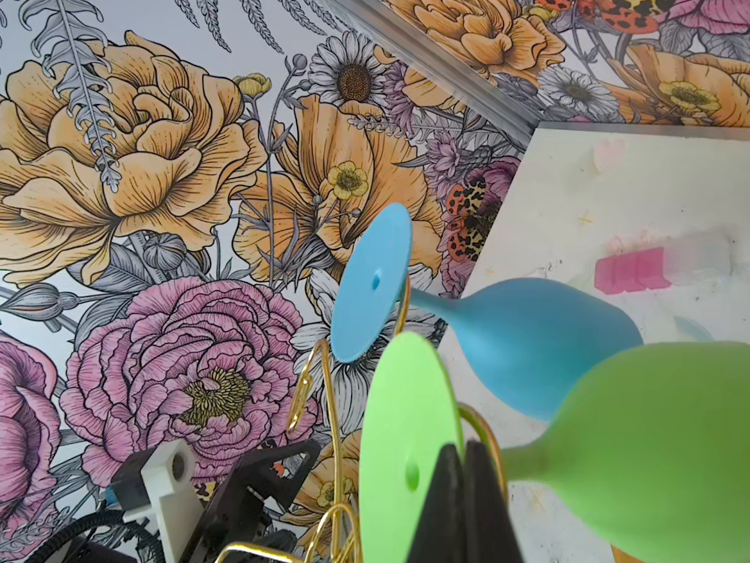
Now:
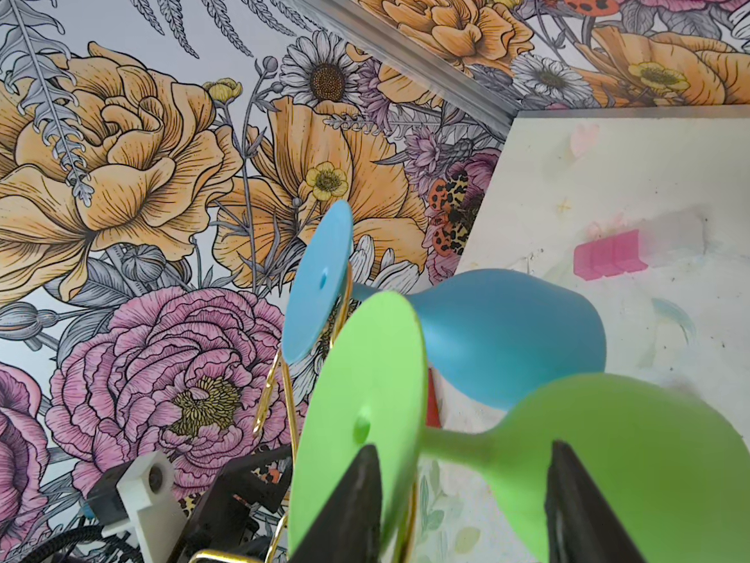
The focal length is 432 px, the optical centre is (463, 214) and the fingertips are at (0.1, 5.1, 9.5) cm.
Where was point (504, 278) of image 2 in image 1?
[543, 286]
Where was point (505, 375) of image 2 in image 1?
[545, 383]
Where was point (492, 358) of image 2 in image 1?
[529, 368]
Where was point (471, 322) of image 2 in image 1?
[510, 328]
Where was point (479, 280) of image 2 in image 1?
[518, 287]
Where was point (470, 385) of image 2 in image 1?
[511, 394]
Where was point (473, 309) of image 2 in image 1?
[512, 315]
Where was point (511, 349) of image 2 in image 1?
[548, 360]
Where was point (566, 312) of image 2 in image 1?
[604, 324]
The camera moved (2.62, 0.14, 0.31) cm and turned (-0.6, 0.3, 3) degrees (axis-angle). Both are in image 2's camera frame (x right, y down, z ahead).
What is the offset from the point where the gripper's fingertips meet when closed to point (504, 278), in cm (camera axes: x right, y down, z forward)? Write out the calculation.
Same point in image 1: (543, 286)
Lens distortion: small
Corrected for the turn = (543, 286) rotated by (0.6, -0.3, -3) degrees = (544, 277)
Disparity in x = 544 − 504 = 40 px
Pixels from centre = 544 − 463 = 81 px
Depth = (focal length × move right − pixels from centre × move ahead) / disparity = (432 × 2.62 − 81 × 0.31) / 40 = (1131.84 − 25.11) / 40 = 1106.73 / 40 = 27.7 cm
Right of the camera ≈ 2.6 cm
Down from the camera ≈ 3.8 cm
From the fingertips = (right, down, depth) − fingertips = (2.6, 3.8, 27.7) − (0.1, 5.1, 9.5) = (2.5, -1.3, 18.2) cm
Is that point where the fingertips would close? no
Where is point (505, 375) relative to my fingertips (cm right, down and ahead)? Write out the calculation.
Same point in image 1: (545, 383)
Lens distortion: small
Corrected for the turn = (545, 383) rotated by (0.6, -0.3, -3) degrees = (551, 373)
Disparity in x = 551 − 505 = 46 px
Pixels from centre = 551 − 463 = 88 px
Depth = (focal length × move right − pixels from centre × move ahead) / disparity = (432 × 2.62 − 88 × 0.31) / 46 = (1131.84 − 27.28) / 46 = 1104.56 / 46 = 24.0 cm
Right of the camera ≈ 2.3 cm
Down from the camera ≈ 8.3 cm
From the fingertips = (right, down, depth) − fingertips = (2.3, 8.3, 24.0) − (0.1, 5.1, 9.5) = (2.2, 3.2, 14.5) cm
Is that point where the fingertips would close? no
